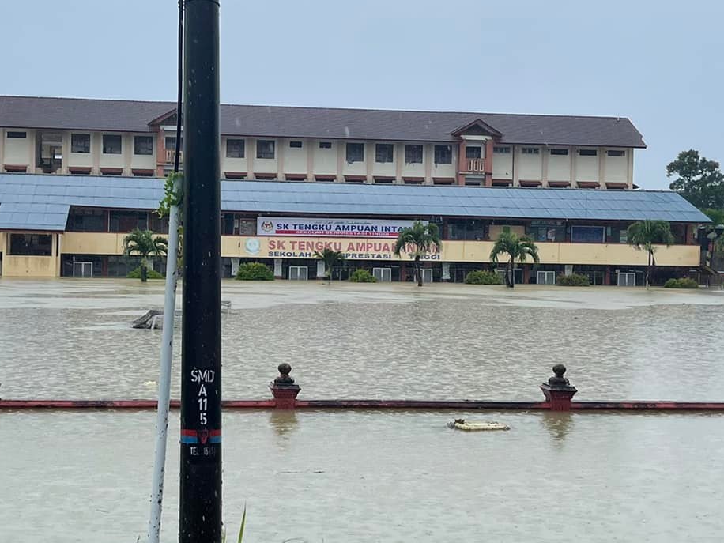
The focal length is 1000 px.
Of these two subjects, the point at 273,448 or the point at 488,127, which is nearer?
the point at 273,448

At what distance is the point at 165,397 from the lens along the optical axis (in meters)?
5.94

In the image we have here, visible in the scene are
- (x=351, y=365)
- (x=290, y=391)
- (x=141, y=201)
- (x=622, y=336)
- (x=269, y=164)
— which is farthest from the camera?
(x=269, y=164)

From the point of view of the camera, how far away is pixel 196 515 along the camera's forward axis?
5.50 metres

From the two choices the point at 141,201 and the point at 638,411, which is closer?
the point at 638,411

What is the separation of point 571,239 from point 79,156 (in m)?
32.7

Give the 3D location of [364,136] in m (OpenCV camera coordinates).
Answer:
(0.11, -9.32, 69.31)

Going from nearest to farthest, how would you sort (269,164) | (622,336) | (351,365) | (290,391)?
(290,391), (351,365), (622,336), (269,164)

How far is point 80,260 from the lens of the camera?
56.3 metres

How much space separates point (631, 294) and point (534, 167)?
2253 cm

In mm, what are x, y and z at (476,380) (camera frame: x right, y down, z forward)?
(1663, 1608, 14956)

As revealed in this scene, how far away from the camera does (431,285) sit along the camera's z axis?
56.3 meters

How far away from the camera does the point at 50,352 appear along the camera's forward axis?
17.6 m

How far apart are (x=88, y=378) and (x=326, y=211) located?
46.5 m

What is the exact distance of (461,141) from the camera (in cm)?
6998

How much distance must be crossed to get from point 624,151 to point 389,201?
20.6 meters

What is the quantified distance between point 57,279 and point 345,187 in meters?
19.3

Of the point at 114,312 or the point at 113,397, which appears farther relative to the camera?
the point at 114,312

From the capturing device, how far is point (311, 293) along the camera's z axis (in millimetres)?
43828

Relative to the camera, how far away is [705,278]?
63.7 meters

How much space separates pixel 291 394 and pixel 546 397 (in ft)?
9.92

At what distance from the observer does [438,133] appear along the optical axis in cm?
7011

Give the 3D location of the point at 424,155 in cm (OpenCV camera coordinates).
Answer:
(431, -815, 7074)
